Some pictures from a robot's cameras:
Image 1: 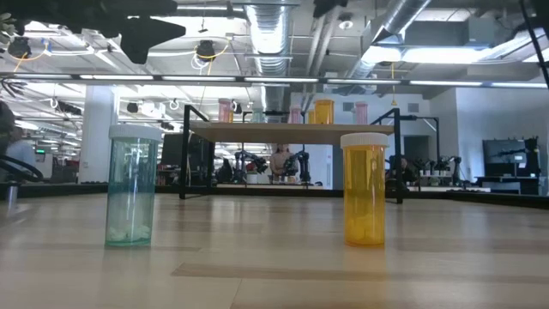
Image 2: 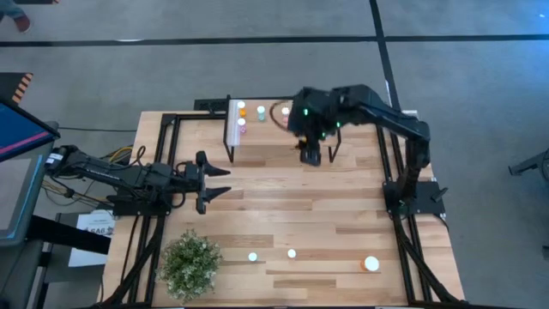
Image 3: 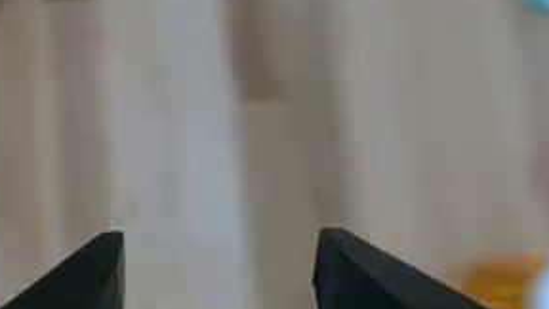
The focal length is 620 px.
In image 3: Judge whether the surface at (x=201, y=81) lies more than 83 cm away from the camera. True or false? False
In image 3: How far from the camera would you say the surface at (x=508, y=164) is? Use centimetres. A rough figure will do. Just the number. 31
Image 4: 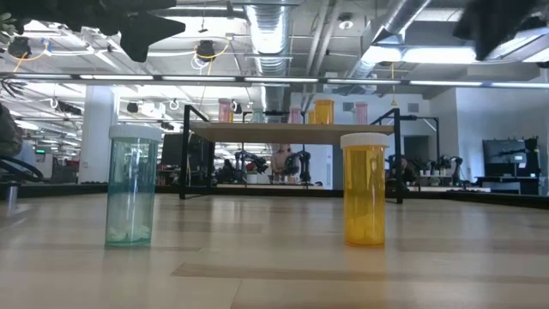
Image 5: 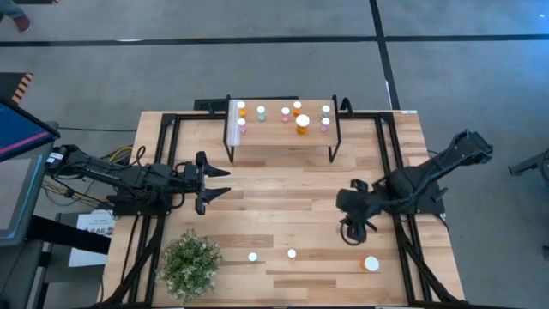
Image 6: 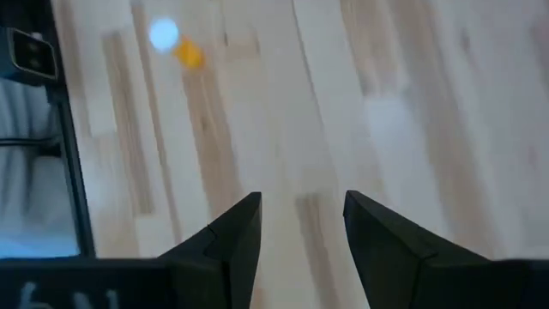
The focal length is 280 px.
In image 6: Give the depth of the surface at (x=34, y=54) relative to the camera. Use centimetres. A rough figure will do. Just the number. 29
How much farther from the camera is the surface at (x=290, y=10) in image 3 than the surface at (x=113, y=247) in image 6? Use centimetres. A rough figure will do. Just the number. 16
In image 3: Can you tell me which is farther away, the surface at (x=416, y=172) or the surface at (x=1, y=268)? surface at (x=1, y=268)
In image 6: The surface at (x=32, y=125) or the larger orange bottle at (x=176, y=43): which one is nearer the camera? larger orange bottle at (x=176, y=43)
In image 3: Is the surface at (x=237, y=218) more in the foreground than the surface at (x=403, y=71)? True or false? False
